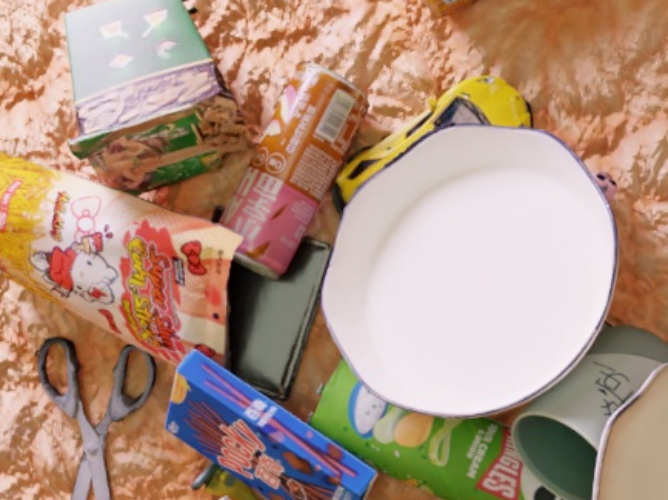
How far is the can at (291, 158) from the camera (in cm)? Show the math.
Edge pixels: (339, 75), (242, 263)
Real size ≈ 15.0 cm
Size in the image = √((339 - 242)² + (263 - 75)²) = 212 px
Focal length ≈ 1410 px
Distance = focal length × real size / size in the image = 1410 × 15.0 / 212 = 99.8 cm
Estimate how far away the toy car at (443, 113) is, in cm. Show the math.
Edge pixels: (331, 190), (529, 104)
Real size ≈ 15.3 cm
Size in the image = √((529 - 331)² + (190 - 104)²) = 216 px
Distance = focal length × real size / size in the image = 1410 × 15.3 / 216 = 99.9 cm
